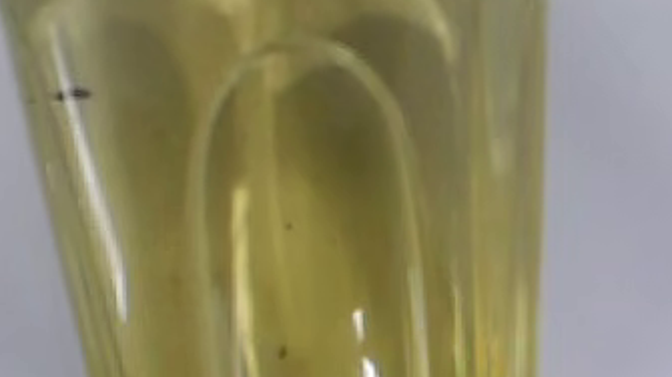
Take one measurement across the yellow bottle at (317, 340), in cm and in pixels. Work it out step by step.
True span: about 8.3 cm
Edges: (83, 340), (534, 340)
Span in the image = 534 - 83 = 451 px
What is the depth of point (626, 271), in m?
0.18
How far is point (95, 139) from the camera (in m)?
0.15
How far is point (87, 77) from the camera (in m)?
0.15
